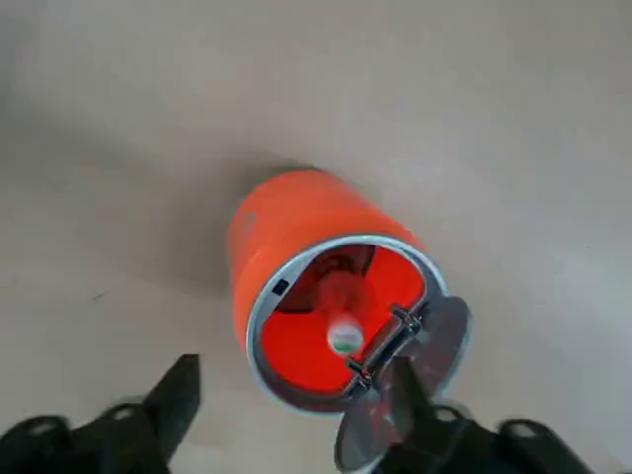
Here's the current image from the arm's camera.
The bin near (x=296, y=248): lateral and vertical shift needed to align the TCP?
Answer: left 0.3 in / up 1.3 in
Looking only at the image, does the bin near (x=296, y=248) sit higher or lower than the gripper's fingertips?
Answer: higher
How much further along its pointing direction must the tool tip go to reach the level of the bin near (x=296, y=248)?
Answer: 4.4 in
